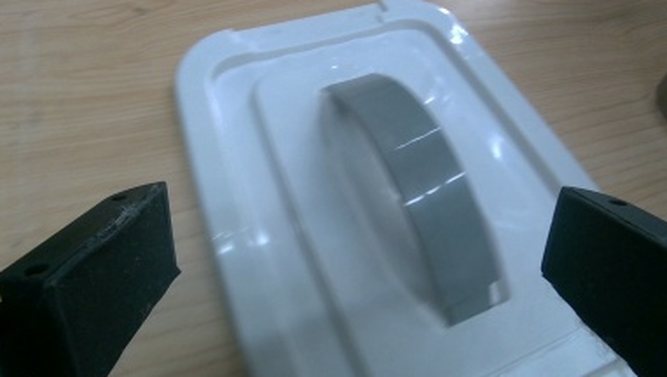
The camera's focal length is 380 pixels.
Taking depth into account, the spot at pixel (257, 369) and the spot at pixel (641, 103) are 253mm apart.
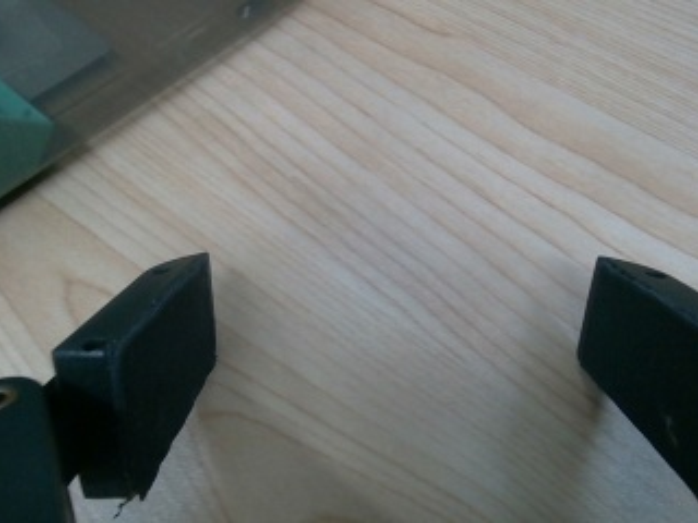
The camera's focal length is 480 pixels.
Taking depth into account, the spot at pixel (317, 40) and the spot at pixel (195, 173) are 61mm apart.
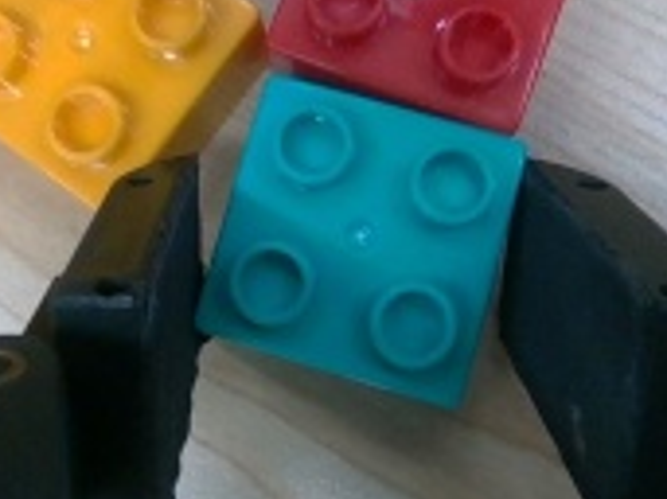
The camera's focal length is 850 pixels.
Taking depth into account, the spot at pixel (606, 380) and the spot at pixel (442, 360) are 16mm apart.
